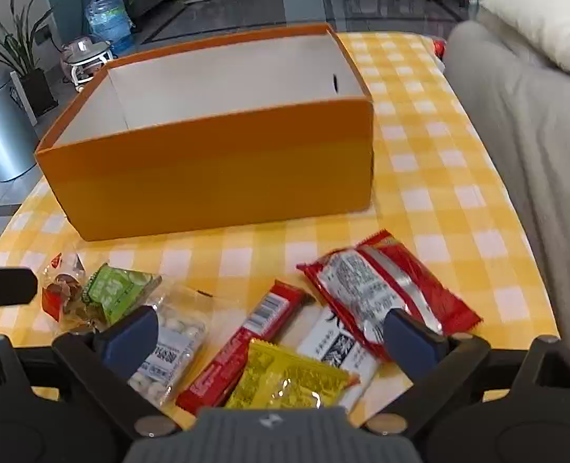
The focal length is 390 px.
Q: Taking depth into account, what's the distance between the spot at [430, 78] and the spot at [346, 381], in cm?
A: 49.3
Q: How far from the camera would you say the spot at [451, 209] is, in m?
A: 0.348
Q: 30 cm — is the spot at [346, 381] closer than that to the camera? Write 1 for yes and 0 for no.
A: 1
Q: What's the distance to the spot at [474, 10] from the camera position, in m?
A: 2.183
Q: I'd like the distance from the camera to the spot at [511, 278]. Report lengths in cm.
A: 28.5
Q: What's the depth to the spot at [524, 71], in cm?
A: 60.1
